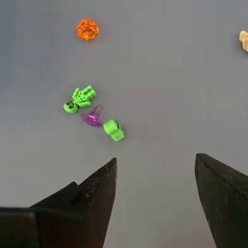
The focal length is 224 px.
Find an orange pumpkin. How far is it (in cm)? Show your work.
Location: (86, 29)
Endpoints: (76, 29), (98, 29)
Size in the image = 98 − 76 = 22 px
True size ≈ 2.4 cm
Depth = focal length × true size / size in the image = 224 × 2.4 / 22 = 24.4 cm
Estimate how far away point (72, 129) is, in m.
0.223
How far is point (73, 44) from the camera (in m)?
0.243
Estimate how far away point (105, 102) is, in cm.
22.5
